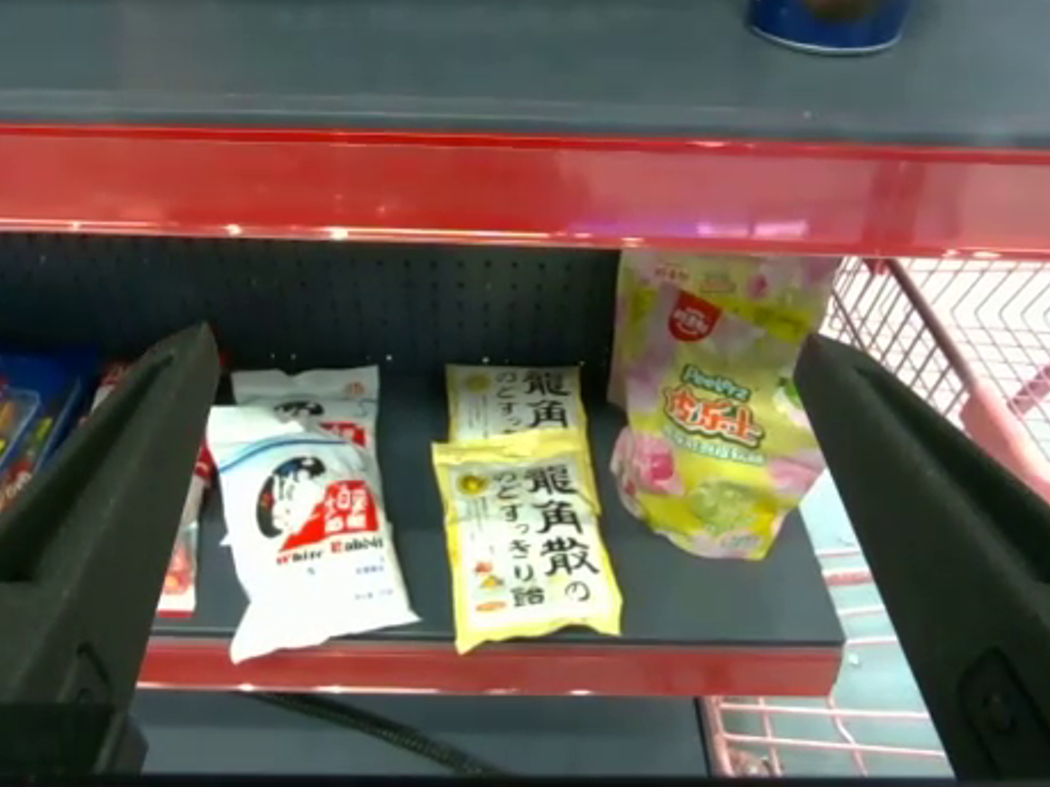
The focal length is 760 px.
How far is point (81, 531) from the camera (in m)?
0.086
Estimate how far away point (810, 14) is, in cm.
28.3
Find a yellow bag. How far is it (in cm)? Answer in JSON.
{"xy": [536, 589], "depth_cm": 49.6}
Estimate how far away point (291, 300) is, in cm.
60.7
